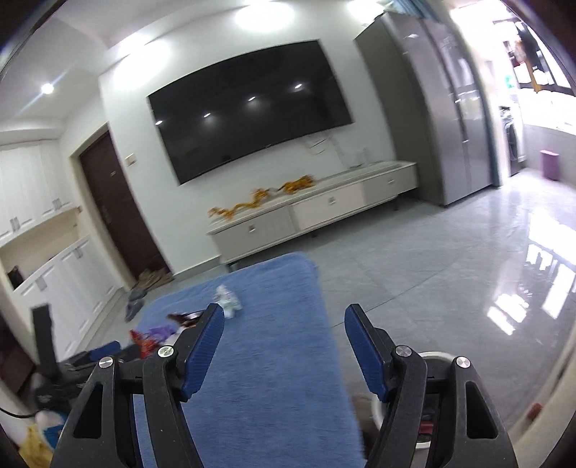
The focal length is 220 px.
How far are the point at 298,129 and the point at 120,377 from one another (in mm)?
1885

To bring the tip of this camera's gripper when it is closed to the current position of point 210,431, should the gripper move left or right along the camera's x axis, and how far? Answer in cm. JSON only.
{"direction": "left", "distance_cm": 11.8}

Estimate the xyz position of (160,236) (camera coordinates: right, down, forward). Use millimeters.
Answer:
(-1154, -130, 1841)

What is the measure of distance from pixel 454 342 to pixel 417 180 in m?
1.59

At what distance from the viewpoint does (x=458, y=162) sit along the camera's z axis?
133.0 centimetres

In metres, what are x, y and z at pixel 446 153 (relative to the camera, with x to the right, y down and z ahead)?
(1.305, -0.781, 1.288)

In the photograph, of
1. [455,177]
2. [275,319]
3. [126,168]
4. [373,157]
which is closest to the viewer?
[275,319]

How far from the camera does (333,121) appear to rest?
5.323ft

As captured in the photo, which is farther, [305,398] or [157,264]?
[157,264]

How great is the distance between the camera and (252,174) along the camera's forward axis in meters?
1.76

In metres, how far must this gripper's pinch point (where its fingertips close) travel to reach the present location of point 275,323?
0.33

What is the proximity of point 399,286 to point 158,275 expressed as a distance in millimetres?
2476

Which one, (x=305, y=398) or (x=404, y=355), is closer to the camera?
(x=404, y=355)

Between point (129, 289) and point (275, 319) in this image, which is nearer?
point (275, 319)

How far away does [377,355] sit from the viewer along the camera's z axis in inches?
3.03

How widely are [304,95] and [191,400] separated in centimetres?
199.0

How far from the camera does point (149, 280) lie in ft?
7.41

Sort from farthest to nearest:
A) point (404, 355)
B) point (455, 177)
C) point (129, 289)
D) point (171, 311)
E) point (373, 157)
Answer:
point (129, 289) > point (373, 157) > point (455, 177) > point (171, 311) > point (404, 355)

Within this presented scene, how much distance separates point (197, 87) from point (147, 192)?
1.01 metres

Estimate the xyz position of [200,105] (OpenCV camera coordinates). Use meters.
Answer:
(-0.667, -1.162, 1.399)

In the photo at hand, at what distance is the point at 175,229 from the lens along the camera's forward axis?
183.4cm

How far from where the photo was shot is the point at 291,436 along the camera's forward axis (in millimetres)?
218

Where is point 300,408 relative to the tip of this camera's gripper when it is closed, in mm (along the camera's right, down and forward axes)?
(21, 188, 126)

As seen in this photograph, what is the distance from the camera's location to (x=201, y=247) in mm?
1934

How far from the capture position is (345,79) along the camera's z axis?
1.53 metres

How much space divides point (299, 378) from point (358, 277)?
998 mm

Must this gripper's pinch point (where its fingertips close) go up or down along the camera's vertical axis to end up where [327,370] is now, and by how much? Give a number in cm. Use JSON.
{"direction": "down", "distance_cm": 14.8}
